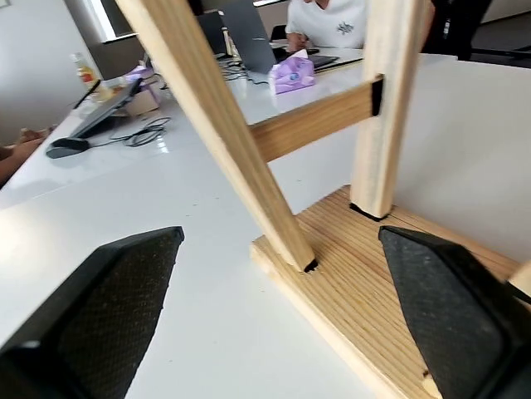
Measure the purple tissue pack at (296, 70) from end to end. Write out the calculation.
Real size ~ 12.3 cm
Edges: (269, 77), (313, 66)
Size in pixels = sqrt((313 - 269)**2 + (77 - 66)**2) = 45 px
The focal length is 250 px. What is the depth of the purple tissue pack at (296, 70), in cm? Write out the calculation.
Distance from the camera = focal length * real size / size in pixels = 250 * 12.3 / 45 = 68.3 cm
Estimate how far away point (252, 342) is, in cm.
19.5
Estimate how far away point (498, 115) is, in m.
0.39
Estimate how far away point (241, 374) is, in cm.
17.8
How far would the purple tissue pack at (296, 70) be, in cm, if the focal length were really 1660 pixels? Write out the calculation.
Distance from the camera = focal length * real size / size in pixels = 1660 * 12.3 / 45 = 453.7 cm
